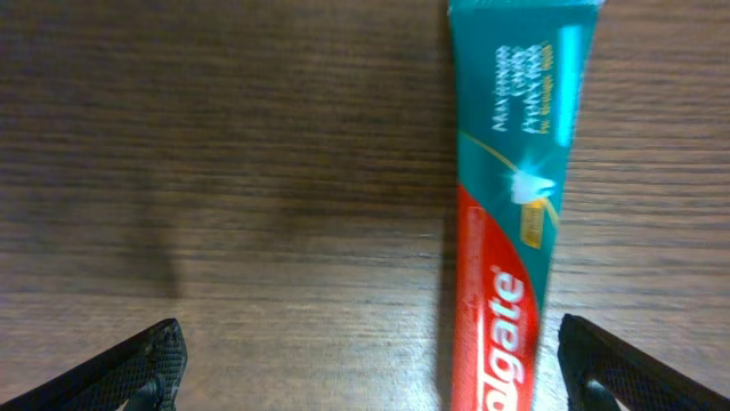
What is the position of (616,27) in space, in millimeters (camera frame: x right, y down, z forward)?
(69, -48, 99)

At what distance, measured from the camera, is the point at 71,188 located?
0.104m

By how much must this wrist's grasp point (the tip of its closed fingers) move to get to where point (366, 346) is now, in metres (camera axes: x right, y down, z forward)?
(0.002, 0.010, 0.021)

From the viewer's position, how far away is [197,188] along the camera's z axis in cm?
10.5

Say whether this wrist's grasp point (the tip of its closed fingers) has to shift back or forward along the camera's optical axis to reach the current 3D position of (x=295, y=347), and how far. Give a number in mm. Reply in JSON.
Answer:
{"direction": "forward", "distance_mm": 21}

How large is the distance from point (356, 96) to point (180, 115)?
0.048 m

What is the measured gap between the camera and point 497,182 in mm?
90

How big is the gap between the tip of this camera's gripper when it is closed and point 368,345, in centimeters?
2.3

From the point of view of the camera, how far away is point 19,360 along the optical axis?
11.5 centimetres

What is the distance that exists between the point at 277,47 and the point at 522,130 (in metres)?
0.066

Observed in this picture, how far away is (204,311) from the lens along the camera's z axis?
112 millimetres

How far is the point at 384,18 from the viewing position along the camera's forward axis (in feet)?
0.320

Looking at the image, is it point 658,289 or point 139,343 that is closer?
point 139,343

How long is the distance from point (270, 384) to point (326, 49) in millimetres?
102

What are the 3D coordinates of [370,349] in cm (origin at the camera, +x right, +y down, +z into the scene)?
(0.3, 4.6, 11.6)

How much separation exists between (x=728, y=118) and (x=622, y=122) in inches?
1.19

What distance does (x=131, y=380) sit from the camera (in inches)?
2.99

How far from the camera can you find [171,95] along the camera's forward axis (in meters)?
0.100

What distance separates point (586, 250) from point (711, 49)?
6.3 cm

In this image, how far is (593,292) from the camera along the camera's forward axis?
11.3cm

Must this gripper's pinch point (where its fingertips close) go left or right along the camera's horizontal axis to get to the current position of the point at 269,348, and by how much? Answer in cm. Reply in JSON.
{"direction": "left", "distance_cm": 2.9}

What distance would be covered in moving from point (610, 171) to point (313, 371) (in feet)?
0.355

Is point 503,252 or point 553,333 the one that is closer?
point 503,252

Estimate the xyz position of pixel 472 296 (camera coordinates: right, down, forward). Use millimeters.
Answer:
(29, 24, 96)

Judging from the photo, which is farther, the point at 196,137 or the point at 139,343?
the point at 196,137
